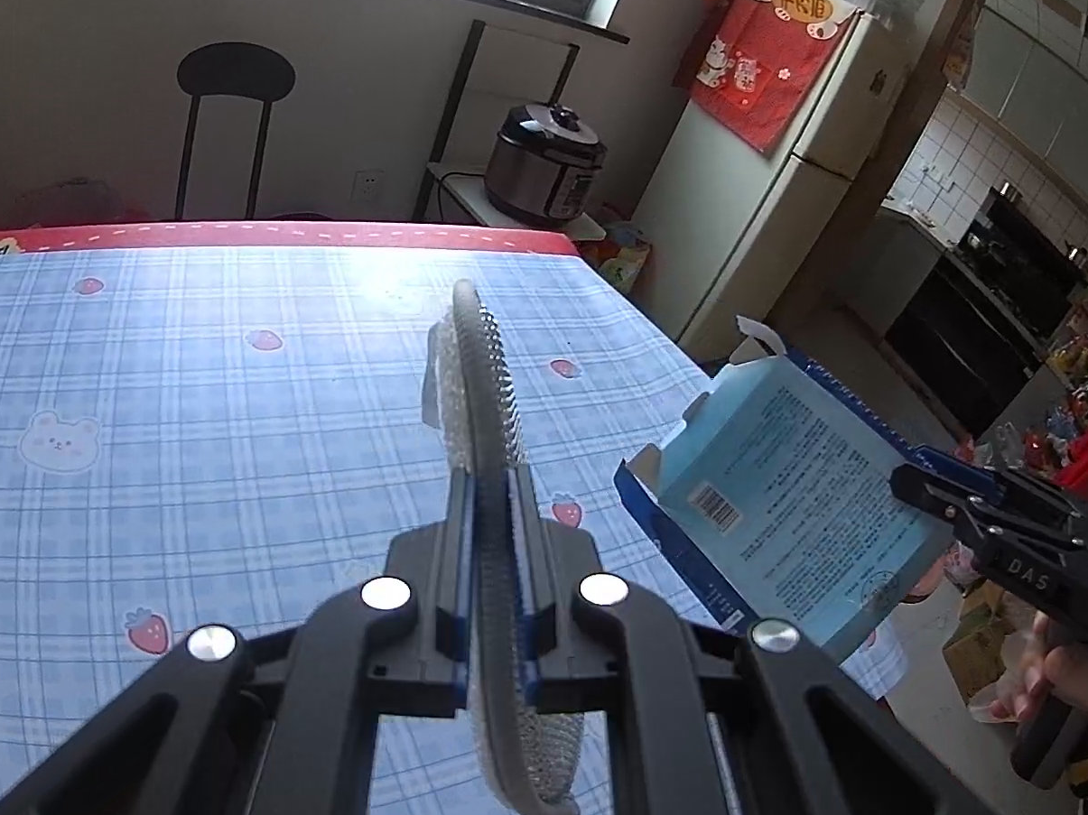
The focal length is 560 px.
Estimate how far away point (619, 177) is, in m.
1.989
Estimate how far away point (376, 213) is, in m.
1.618
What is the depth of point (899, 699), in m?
1.096
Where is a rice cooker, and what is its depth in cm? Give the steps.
Position in the image: (544, 167)
Edge pixels: (496, 143), (591, 184)
Size in pixels = sqrt((591 - 496)^2 + (184 - 143)^2) = 103 px
True size: about 26.1 cm
Distance = focal length * true size / size in pixels = 560 * 26.1 / 103 = 141.9 cm
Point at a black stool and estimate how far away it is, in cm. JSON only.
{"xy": [218, 69], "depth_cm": 90.9}
